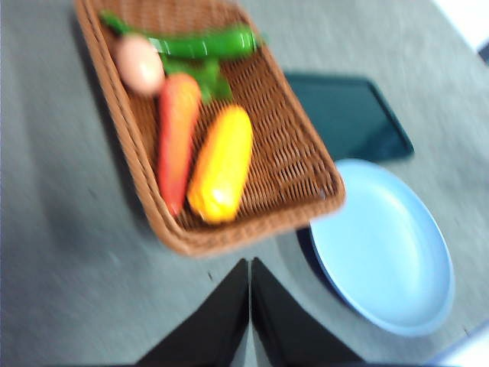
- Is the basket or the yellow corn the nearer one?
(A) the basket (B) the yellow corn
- B
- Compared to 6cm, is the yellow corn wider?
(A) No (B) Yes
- A
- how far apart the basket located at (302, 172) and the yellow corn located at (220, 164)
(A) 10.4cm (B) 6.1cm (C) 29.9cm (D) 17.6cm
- A
